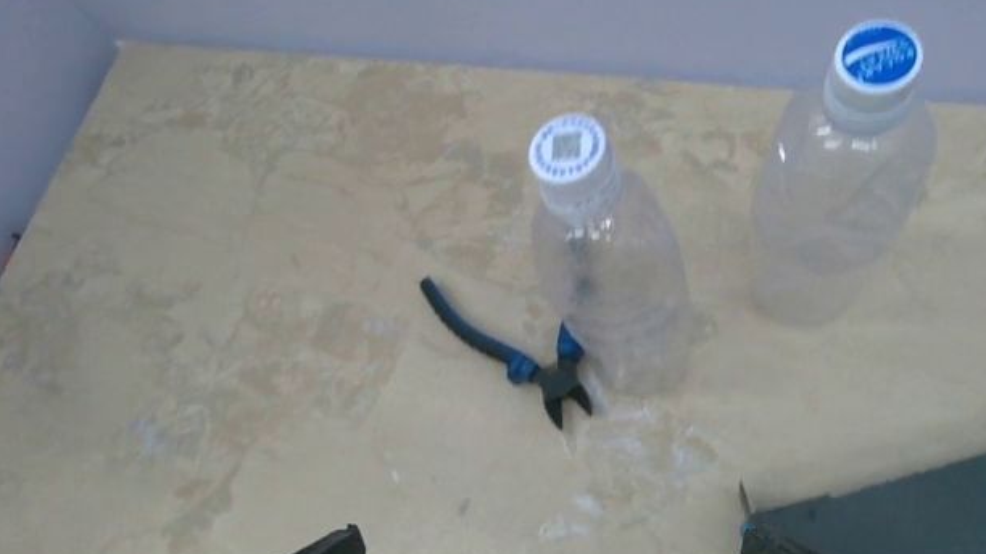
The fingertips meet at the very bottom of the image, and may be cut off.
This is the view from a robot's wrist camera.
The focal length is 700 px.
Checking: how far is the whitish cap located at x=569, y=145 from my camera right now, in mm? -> about 249 mm
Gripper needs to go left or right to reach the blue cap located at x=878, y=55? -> right
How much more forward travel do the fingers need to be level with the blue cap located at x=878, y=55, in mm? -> about 167 mm
